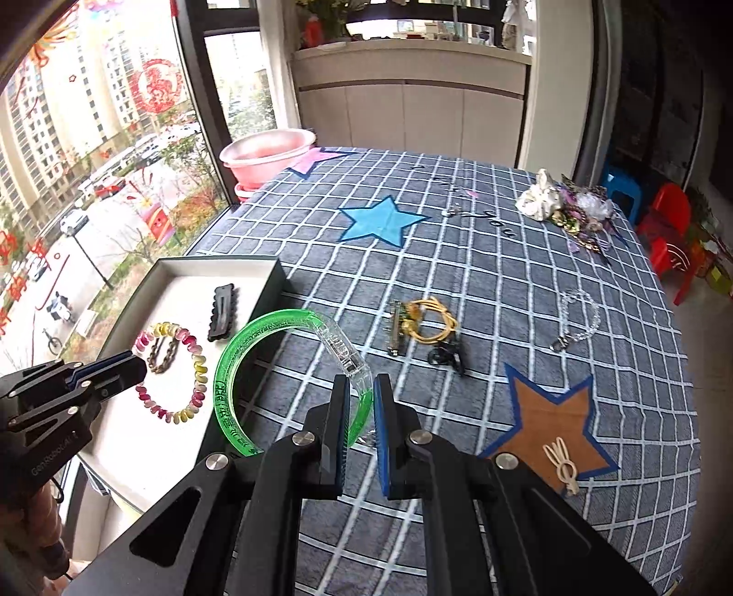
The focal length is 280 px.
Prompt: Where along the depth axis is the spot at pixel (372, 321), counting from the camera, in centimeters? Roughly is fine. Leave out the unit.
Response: 27

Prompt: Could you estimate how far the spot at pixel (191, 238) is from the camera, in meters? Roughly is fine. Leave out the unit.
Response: 1.05

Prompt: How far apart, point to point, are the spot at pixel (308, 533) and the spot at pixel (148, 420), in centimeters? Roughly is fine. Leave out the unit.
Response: 19

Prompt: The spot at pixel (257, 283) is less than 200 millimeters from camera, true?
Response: no

